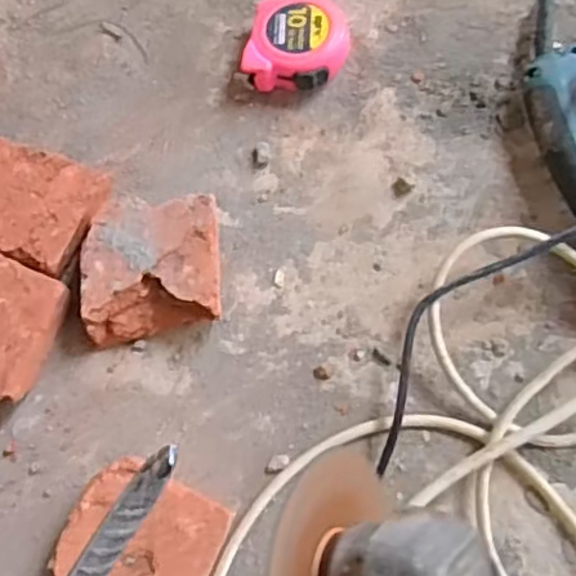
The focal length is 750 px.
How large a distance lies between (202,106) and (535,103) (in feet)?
0.913

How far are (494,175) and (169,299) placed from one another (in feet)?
0.956

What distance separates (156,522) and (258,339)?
6.28 inches

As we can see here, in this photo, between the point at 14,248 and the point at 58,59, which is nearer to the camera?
the point at 14,248

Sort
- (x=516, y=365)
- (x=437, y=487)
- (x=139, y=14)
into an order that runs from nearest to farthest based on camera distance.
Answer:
1. (x=437, y=487)
2. (x=516, y=365)
3. (x=139, y=14)

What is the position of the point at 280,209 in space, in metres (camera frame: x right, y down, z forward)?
(-0.007, -0.067, 0.631)

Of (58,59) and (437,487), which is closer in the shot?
(437,487)

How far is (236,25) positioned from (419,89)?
0.176 metres

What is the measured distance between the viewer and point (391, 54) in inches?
26.01

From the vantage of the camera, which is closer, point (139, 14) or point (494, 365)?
point (494, 365)

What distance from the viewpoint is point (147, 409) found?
589mm

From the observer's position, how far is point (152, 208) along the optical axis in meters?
0.579

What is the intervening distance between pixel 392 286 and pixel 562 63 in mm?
228

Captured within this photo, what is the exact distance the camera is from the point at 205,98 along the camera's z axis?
0.653 m

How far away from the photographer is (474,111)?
0.649 metres

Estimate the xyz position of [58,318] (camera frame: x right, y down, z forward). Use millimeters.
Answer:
(-177, 24, 570)

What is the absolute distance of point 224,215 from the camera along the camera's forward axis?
0.626 m

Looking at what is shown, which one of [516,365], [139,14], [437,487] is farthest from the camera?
[139,14]

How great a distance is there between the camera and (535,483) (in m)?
0.573

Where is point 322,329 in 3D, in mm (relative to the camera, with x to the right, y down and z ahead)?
(27, 32, 608)

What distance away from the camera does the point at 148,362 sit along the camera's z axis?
1.953ft

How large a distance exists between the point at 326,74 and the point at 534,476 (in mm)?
350

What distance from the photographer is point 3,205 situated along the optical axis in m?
0.568
